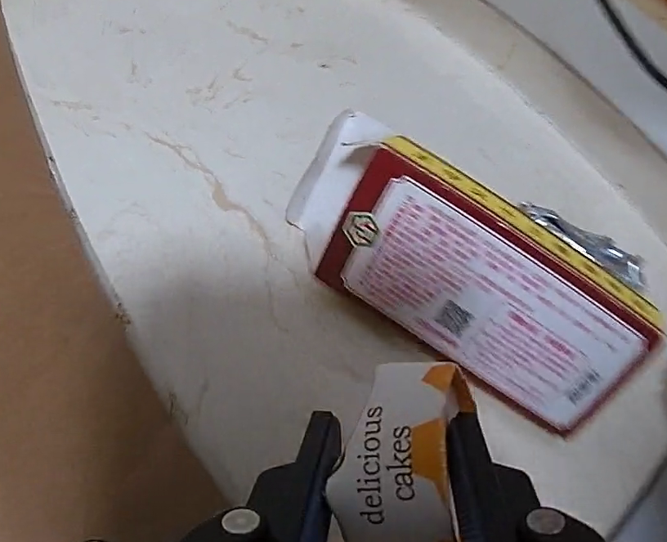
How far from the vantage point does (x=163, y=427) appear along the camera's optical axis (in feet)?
0.517

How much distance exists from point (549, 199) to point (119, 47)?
0.900ft

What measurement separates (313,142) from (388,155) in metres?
0.097

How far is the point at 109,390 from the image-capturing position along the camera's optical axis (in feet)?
0.526

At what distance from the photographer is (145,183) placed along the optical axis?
0.218m

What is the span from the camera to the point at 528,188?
0.876 feet

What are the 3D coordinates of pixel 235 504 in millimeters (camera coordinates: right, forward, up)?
(-33, 149, -74)

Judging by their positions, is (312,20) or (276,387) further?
(312,20)

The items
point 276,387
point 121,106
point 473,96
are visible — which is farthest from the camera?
point 473,96

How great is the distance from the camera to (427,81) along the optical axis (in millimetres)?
307

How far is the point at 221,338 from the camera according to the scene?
0.602ft

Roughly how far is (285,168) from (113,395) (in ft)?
0.428

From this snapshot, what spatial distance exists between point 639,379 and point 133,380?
0.221 meters

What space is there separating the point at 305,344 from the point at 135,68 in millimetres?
197

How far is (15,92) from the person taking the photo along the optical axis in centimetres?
23.3

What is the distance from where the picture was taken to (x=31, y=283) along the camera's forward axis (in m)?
0.176

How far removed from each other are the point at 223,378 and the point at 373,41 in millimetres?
255

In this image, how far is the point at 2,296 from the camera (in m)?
0.170

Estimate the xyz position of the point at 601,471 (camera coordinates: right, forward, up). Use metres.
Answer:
(0.109, 0.177, -0.083)

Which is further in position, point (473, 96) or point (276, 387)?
point (473, 96)

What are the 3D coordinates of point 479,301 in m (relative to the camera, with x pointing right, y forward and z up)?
(0.049, 0.165, -0.010)

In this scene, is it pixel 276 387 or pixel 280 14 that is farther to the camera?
pixel 280 14

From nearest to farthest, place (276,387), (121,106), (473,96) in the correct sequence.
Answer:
(276,387) → (121,106) → (473,96)
